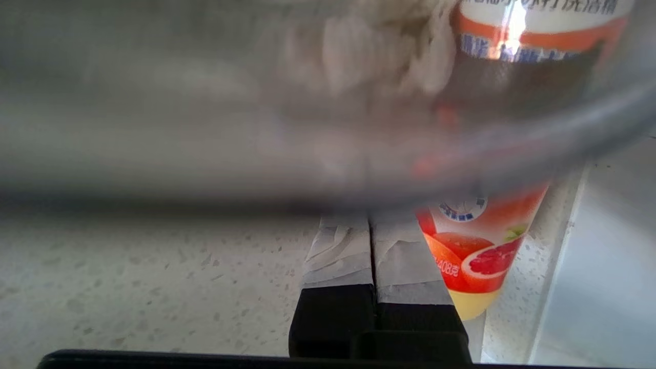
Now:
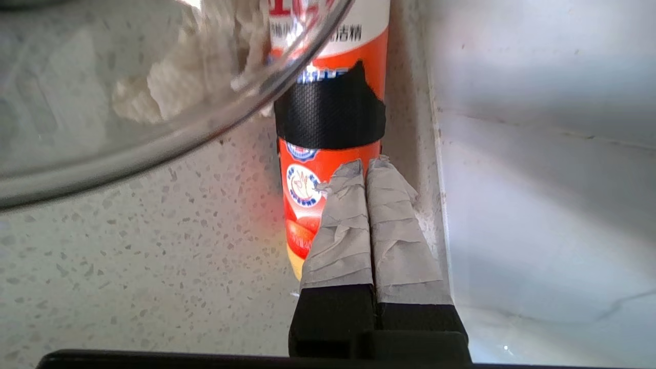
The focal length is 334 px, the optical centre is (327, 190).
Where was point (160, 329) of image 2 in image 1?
[256, 331]
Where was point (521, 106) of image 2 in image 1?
out of view
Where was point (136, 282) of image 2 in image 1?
[246, 277]
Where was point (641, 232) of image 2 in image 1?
out of view
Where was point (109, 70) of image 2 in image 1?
[278, 28]
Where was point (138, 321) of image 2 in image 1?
[238, 320]
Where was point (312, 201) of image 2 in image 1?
[468, 216]
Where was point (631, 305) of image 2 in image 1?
out of view
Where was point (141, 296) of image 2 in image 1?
[247, 293]
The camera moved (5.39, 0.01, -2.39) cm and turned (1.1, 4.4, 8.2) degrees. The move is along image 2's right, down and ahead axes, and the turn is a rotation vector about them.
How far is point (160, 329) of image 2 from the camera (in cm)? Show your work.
Match in image 1: (256, 331)
Lens distortion: small
Corrected for the turn = (256, 331) rotated by (-1.1, -4.4, -8.2) degrees = (250, 352)
Disparity in x = 250 - 160 = 90 px
Pixels from centre = 250 - 327 = -77 px
Depth = (focal length * move right - pixels from centre * move ahead) / disparity = (334 * 5.39 - (-77) * (-2.39)) / 90 = (1800.26 - 184.03) / 90 = 1616.23 / 90 = 18.0 cm
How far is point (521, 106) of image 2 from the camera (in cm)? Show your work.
Match in image 1: out of view, so can't triangulate
Estimated depth ~ 16.5 cm
